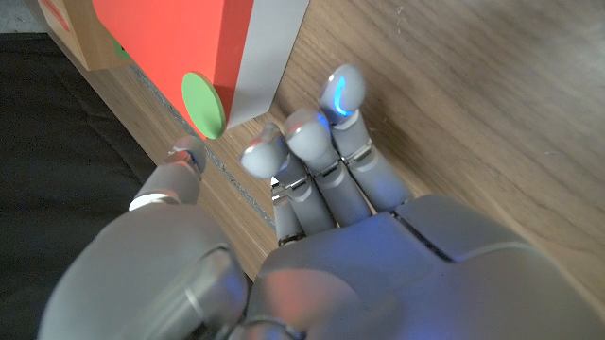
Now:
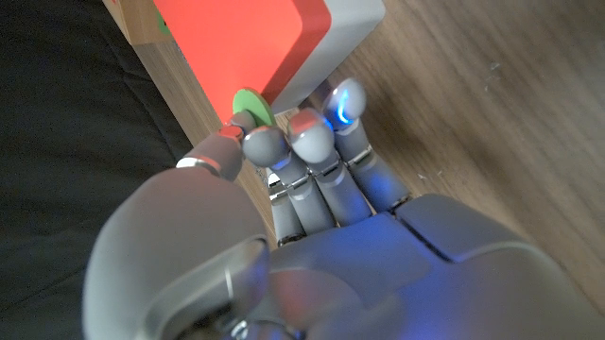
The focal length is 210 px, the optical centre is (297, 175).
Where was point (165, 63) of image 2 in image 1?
[130, 96]
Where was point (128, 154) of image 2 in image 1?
[95, 196]
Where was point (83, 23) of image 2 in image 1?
[42, 75]
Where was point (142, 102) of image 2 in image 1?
[109, 143]
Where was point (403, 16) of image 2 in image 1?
out of view
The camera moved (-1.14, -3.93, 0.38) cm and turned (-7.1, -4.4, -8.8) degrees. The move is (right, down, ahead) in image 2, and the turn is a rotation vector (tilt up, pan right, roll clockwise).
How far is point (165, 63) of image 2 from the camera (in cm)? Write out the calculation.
Same point in image 1: (130, 96)
Lens distortion: small, but non-square pixels can throw off triangulation
Depth: about 39.0 cm
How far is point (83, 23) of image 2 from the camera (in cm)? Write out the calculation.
Same point in image 1: (42, 75)
Lens distortion: small, but non-square pixels can throw off triangulation
Depth: about 58.1 cm
